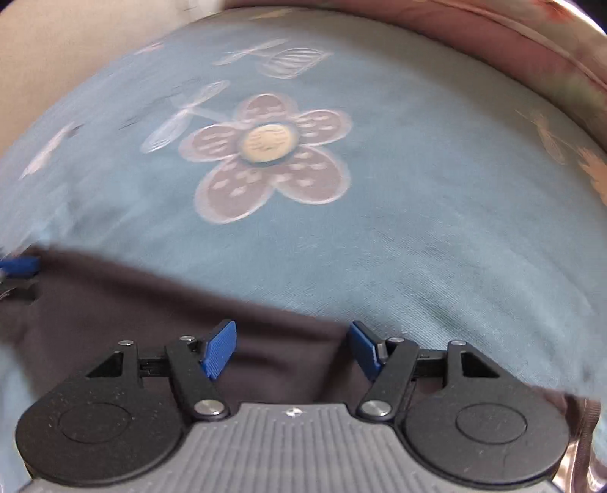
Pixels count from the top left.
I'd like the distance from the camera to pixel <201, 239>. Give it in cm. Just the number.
19.6
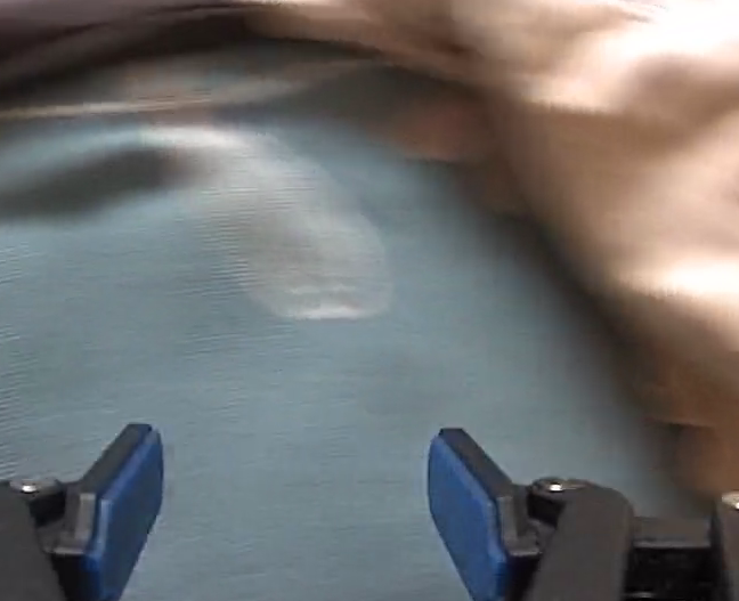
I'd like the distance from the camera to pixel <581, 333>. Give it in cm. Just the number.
26.3
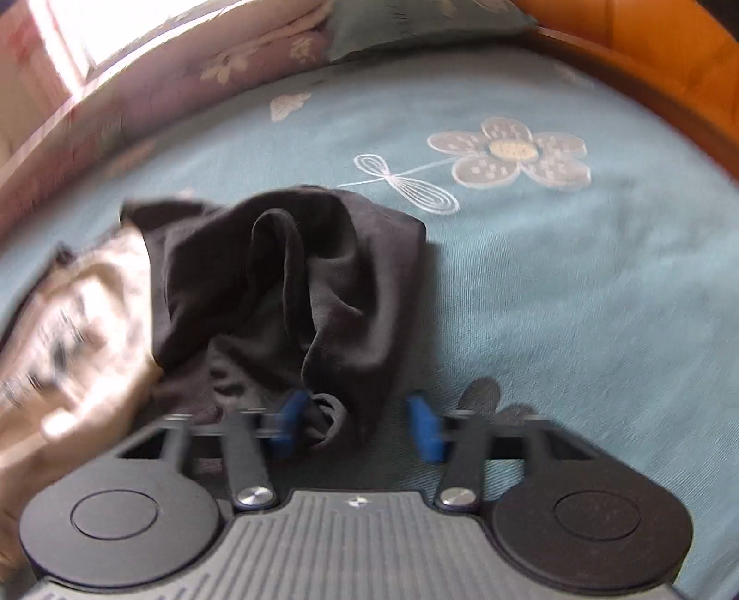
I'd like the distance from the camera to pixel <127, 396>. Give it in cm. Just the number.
16.3
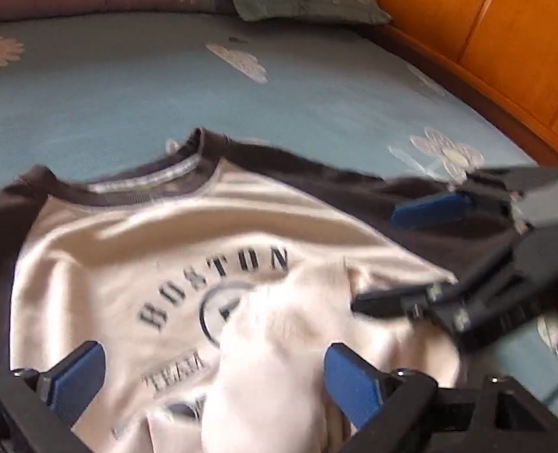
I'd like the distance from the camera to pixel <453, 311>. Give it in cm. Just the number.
17.3
